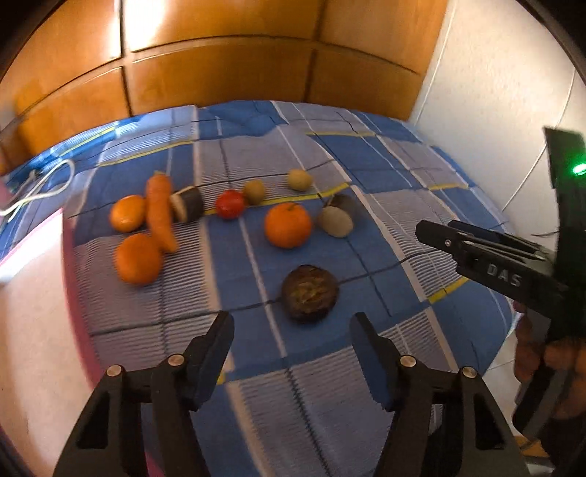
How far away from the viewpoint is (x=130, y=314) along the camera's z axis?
0.458 feet

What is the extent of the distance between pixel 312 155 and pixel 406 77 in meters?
0.513

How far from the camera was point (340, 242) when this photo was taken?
0.212 metres

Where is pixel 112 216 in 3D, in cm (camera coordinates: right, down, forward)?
(-17.6, -3.8, 16.8)

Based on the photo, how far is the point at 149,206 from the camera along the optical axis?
0.184 m

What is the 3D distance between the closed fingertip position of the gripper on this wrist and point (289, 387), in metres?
0.052

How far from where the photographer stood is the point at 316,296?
0.152 metres

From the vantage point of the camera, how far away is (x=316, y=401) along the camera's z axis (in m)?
0.127

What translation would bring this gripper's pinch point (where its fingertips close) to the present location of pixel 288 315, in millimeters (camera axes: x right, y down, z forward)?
(-2, 8, 28)

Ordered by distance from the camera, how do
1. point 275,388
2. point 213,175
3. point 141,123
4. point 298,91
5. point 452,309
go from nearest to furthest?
point 275,388
point 452,309
point 213,175
point 141,123
point 298,91

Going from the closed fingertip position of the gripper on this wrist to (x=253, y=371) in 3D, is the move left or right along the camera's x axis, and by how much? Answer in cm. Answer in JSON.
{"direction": "left", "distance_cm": 2.5}

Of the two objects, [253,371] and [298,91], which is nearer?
[253,371]

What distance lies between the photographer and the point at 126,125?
30.4cm

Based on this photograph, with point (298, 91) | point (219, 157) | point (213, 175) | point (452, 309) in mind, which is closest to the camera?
point (452, 309)

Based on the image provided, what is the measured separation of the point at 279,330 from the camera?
0.155 meters

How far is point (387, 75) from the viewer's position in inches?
16.59

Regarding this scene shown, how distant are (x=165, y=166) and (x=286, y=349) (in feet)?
0.881

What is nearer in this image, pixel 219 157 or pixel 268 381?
pixel 268 381

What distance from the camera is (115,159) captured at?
0.813 feet

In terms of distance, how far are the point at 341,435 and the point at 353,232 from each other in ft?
0.597

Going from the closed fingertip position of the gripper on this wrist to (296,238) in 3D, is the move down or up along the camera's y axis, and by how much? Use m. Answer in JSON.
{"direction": "up", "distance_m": 0.049}

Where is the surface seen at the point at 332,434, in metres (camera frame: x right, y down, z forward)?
(0.027, 0.119, 0.113)

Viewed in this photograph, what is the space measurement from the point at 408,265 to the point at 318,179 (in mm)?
147

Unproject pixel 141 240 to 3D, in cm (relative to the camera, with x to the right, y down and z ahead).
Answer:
(-11.8, -1.2, 14.9)

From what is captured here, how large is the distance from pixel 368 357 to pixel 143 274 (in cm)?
15.9

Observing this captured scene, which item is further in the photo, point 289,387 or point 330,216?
point 330,216

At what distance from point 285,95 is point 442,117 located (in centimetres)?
47.2
